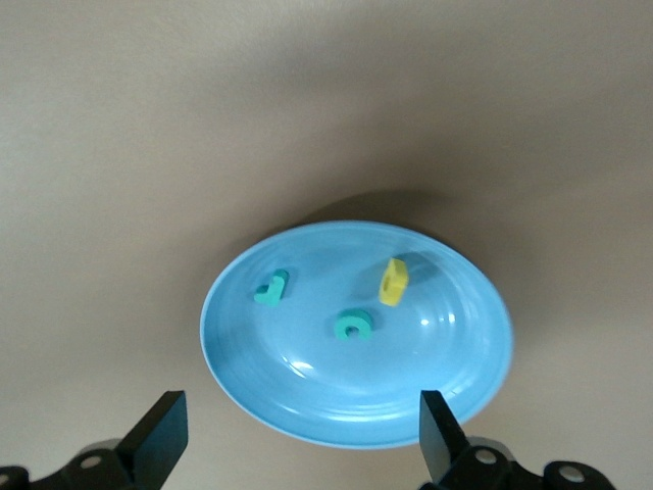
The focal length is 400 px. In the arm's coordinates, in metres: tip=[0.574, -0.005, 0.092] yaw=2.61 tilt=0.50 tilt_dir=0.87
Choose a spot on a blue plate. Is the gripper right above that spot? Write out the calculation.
Blue plate: at (328, 390)
Spot straight below the gripper: (325, 266)
Offset right in the image ≈ -0.001 m
Offset up in the image ≈ -0.112 m
Image right, in the arm's axes = (cos(yaw), sin(yaw)) = (cos(2.61), sin(2.61)) = (-0.862, 0.507)
Image up, in the arm's axes = (-sin(yaw), cos(yaw)) = (-0.507, -0.862)
Move = offset right × image right + offset up × image up = -0.001 × (-0.862, 0.507) + (-0.112) × (-0.507, -0.862) = (0.058, 0.096) m
Target = tip + move = (0.574, -0.005) + (0.058, 0.096) = (0.632, 0.091) m
Distance to move = √(0.058² + 0.096²) = 0.112 m
Lined up (within 0.02 m)? 0.112 ≥ 0.02, so no
